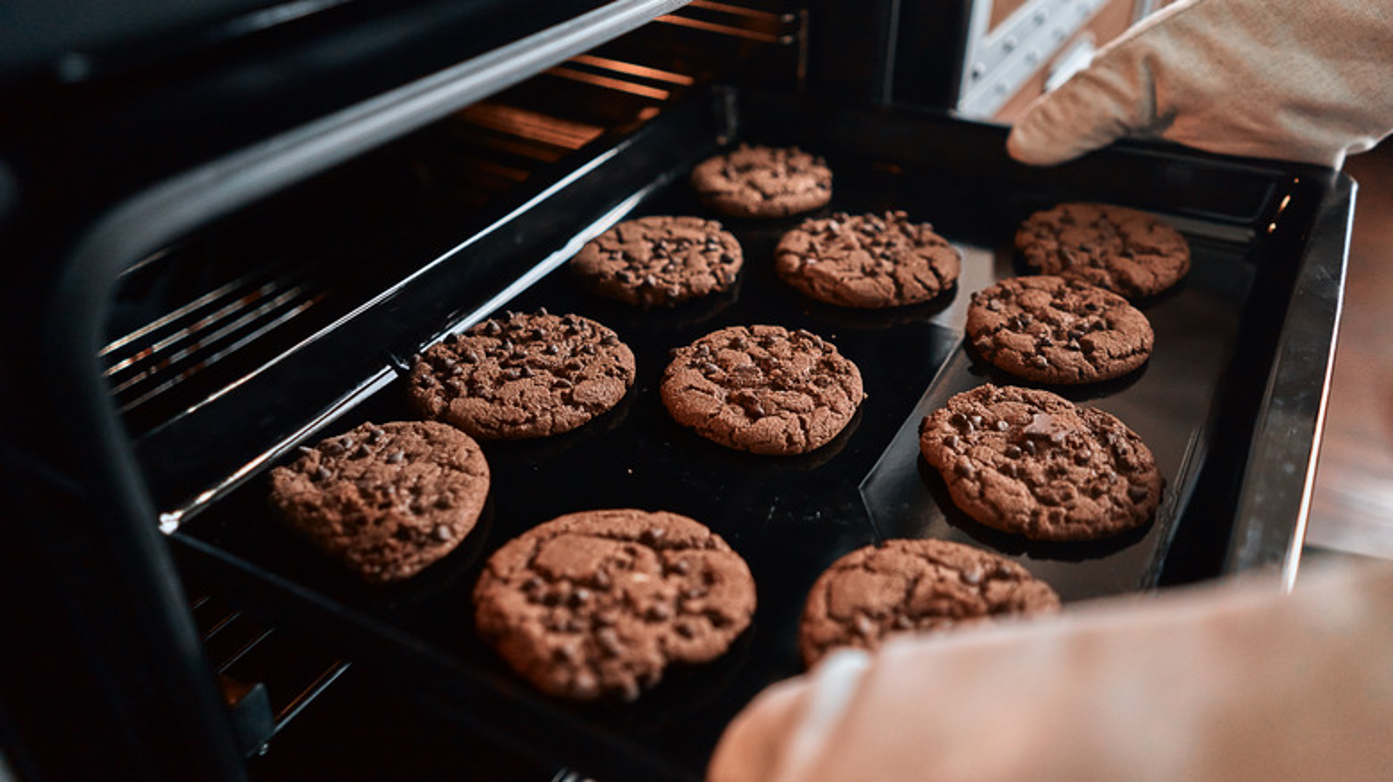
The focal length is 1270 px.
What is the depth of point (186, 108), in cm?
27.5
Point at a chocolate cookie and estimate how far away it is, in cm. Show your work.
Location: (613, 600)
Endpoints: (477, 615), (752, 586)
Span in pixels = √((752 - 477)² + (615 - 586)²) = 277 px
Physical span ≈ 8.3 cm
Depth = focal length × physical span / span in pixels = 1270 × 8.3 / 277 = 38.1 cm
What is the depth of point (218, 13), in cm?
31.0
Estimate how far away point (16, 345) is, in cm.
26.3
